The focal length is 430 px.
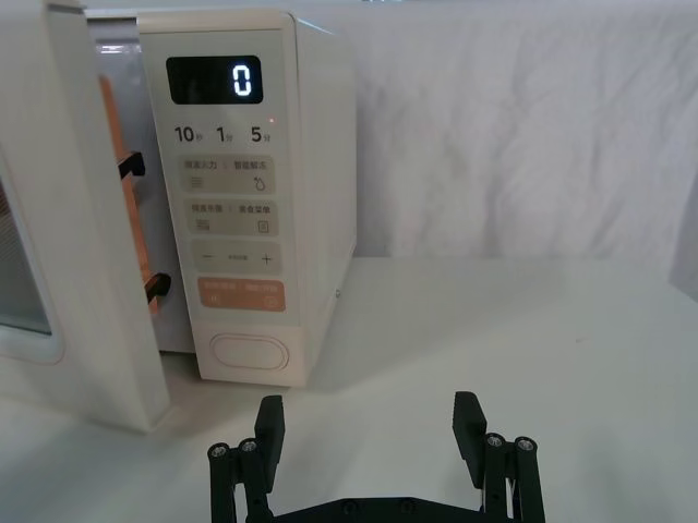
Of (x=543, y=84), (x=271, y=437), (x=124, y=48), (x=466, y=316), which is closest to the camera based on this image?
(x=271, y=437)

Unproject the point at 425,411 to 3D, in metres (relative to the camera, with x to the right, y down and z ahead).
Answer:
(0.055, 0.105, 0.305)

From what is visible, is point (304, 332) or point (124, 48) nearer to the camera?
point (124, 48)

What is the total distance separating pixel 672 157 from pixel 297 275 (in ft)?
1.784

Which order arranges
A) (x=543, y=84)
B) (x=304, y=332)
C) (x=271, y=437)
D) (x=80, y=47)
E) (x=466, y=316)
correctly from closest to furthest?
(x=271, y=437) < (x=80, y=47) < (x=304, y=332) < (x=466, y=316) < (x=543, y=84)

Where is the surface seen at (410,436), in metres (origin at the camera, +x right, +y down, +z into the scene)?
(0.041, 0.114, 0.284)

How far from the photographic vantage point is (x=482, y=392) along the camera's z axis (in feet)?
1.058

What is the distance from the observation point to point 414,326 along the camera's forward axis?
406 millimetres

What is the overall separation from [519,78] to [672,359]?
0.360 m

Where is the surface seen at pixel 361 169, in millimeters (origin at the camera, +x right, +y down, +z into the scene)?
(18, -130, 591)

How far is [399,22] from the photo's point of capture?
0.519 meters

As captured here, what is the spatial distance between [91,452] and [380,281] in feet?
1.035

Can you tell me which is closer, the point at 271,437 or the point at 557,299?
the point at 271,437

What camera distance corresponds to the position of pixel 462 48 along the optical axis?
0.523 meters

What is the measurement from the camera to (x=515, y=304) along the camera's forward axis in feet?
1.451

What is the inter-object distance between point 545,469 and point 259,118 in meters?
0.267

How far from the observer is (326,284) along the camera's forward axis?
13.99 inches

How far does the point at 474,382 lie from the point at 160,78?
11.64 inches

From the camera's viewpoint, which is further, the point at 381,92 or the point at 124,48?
the point at 381,92

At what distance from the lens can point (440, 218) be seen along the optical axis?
61.0 centimetres

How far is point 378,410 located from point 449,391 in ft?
0.191

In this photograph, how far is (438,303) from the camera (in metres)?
0.445

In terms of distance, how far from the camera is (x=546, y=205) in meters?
0.588
